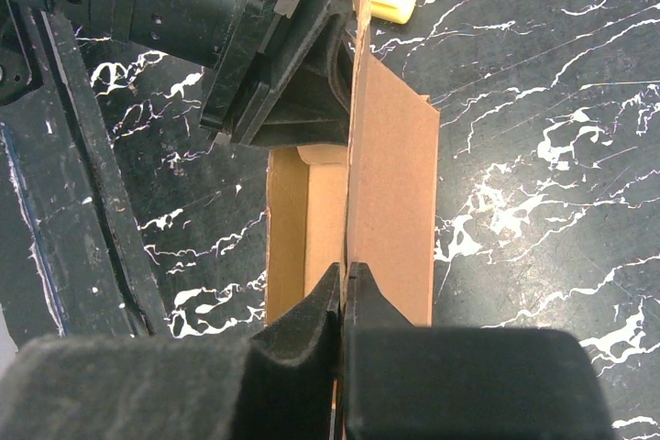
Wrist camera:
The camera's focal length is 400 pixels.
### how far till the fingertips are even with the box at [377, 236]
about 3.5 centimetres

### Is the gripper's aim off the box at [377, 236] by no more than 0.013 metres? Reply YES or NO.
NO

